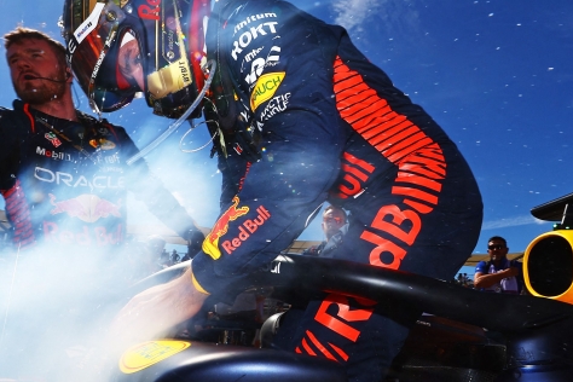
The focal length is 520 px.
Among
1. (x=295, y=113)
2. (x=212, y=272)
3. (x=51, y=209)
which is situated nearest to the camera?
(x=212, y=272)

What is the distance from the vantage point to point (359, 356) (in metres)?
1.64

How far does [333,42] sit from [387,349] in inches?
42.5

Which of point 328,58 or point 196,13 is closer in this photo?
point 328,58

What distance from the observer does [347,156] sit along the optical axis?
1.91 m

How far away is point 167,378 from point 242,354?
4.0 inches

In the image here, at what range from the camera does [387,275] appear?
1.00m

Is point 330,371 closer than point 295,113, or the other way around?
point 330,371

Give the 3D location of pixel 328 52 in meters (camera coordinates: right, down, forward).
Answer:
(0.15, -0.48, 1.82)

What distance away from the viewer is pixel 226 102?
2.11m

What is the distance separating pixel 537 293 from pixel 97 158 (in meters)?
2.98

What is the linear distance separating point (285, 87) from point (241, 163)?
73 cm

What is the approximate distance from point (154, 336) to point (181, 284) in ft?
0.50

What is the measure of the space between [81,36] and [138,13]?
0.37 m

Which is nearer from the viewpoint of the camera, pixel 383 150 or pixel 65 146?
pixel 383 150

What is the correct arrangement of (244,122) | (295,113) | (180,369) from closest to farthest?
(180,369), (295,113), (244,122)

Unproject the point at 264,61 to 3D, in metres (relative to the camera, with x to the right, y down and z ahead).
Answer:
(-0.07, -0.43, 1.74)

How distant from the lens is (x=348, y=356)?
5.29ft

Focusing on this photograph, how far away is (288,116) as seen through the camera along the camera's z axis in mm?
1640

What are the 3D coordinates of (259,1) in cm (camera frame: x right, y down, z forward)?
(-9, -68, 190)

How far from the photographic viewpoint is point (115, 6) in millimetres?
2352

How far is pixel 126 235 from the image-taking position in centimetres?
364

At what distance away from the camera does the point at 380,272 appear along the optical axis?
100cm
